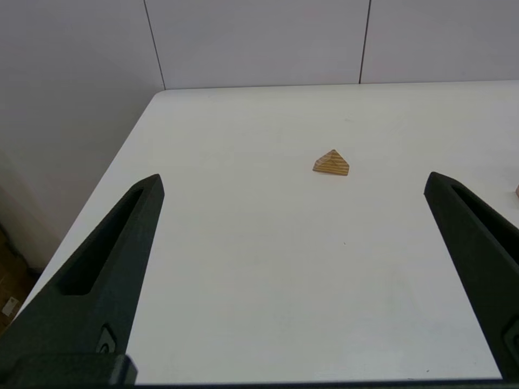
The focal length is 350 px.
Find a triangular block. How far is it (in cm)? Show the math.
Pixel: (330, 163)
Edge pixels: (318, 159), (347, 164)
Size in the image = √((347 - 318)² + (164 - 159)²) = 29 px
True size ≈ 4.1 cm
Depth = focal length · true size / size in the image = 350 · 4.1 / 29 = 49.5 cm
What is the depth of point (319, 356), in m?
0.29
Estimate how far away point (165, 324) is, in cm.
31.6
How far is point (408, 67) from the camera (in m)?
0.68
